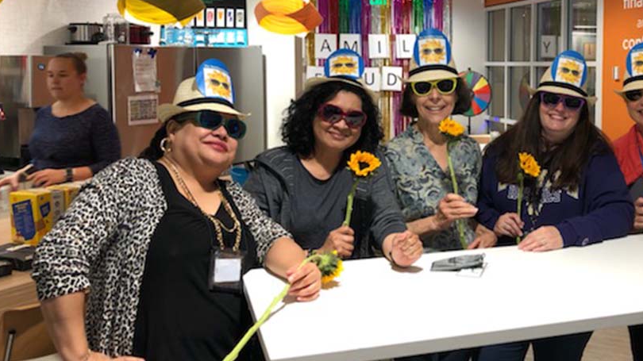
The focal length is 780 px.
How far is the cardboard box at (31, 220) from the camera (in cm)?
312.3
